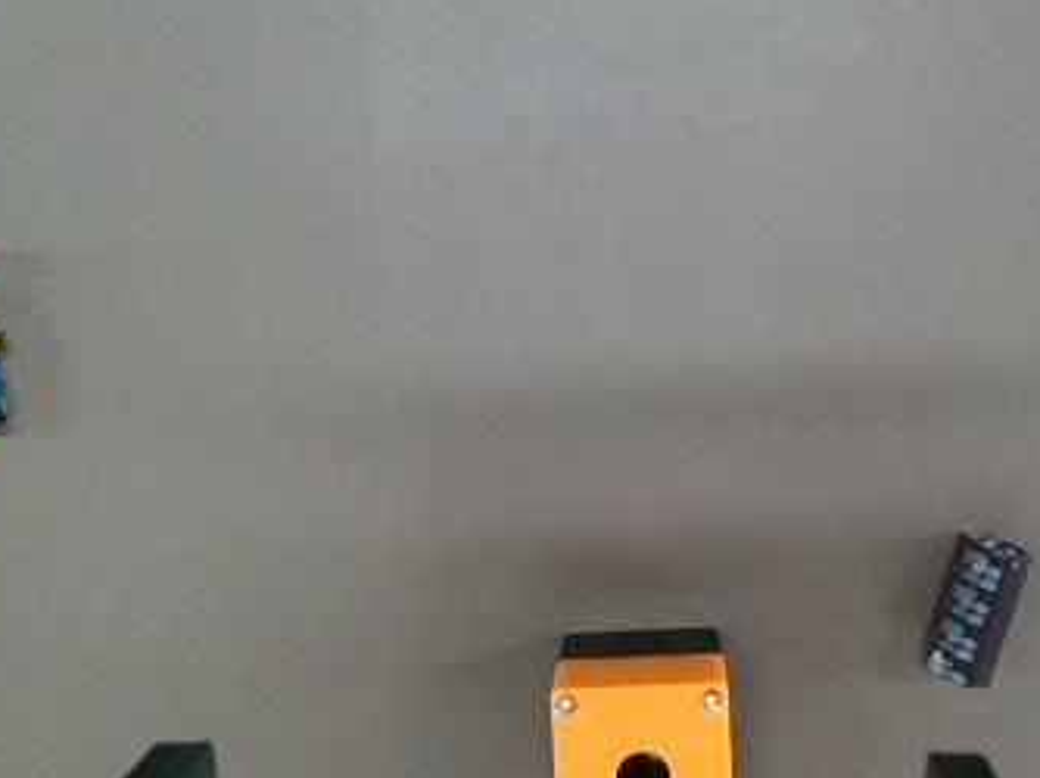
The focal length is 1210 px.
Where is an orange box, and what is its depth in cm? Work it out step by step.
Location: (642, 760)
Edge pixels: (552, 752), (730, 745)
Apparent span = √((730 − 552)² + (752 − 745)²) = 178 px
Physical span ≈ 7.2 cm
Distance from the camera = focal length × physical span / apparent span = 1210 × 7.2 / 178 = 48.9 cm
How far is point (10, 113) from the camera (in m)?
0.507
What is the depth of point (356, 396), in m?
0.526
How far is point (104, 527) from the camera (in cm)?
53.5
